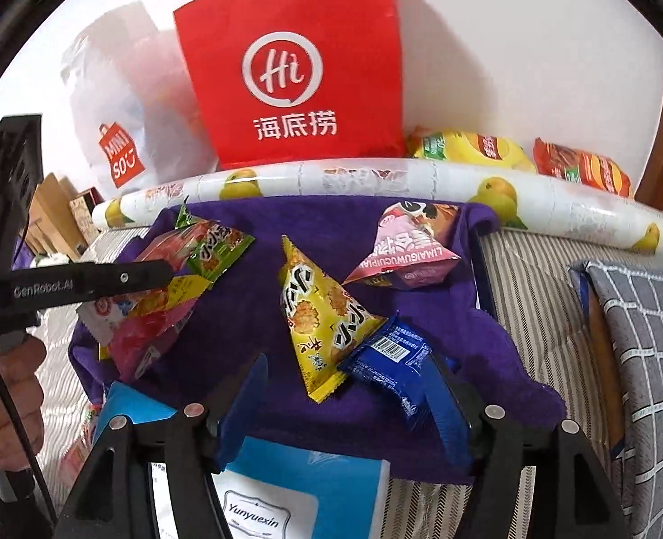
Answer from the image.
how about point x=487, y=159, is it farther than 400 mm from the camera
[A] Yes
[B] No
B
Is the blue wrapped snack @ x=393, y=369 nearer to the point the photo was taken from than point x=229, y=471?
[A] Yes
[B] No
B
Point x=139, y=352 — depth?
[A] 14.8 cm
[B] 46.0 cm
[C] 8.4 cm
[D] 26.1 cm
A
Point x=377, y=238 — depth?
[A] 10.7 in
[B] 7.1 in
B
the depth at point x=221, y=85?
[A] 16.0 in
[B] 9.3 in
B
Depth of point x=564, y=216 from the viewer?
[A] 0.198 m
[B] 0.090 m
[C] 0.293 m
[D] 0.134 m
A
